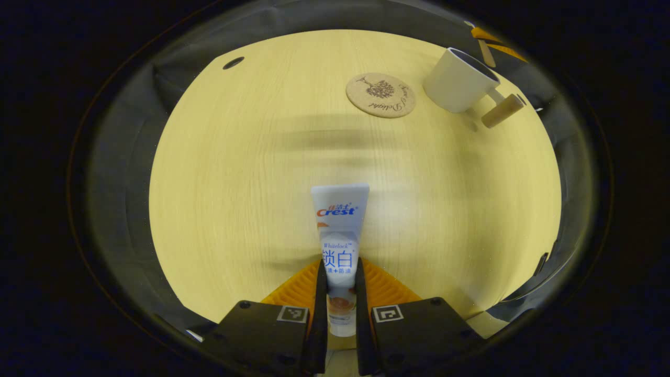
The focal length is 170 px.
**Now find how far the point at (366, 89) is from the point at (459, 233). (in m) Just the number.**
0.250

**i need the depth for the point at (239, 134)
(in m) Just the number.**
0.187

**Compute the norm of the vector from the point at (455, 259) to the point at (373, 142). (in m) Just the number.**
0.205

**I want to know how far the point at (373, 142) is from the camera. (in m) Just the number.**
0.183

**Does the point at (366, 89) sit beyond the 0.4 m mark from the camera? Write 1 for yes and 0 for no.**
0

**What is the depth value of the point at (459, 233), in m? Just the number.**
0.169

